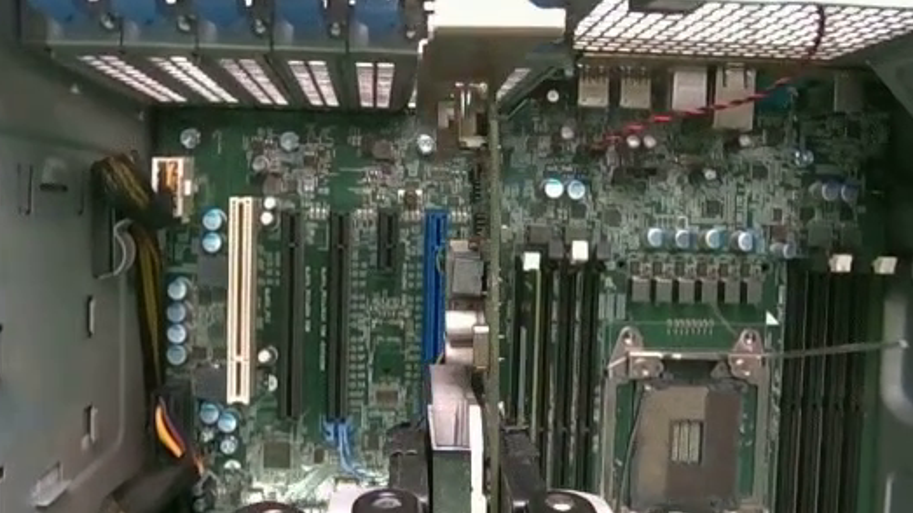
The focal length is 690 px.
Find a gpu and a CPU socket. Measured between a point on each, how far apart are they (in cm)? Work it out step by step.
Gpu: pixel (453, 487), depth ≈ 13.1 cm
CPU socket: pixel (679, 435), depth ≈ 30.5 cm
Gap across the image ≈ 11.8 cm
Depth gap = 30.5 − 13.1 = 17.4 cm
Straight-line distance = √(gap across the image² + depth gap²) = √(11.8² + 17.4²) = 21.0 cm
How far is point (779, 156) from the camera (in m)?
0.305
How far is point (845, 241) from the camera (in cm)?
30.4
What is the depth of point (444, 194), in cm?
29.7
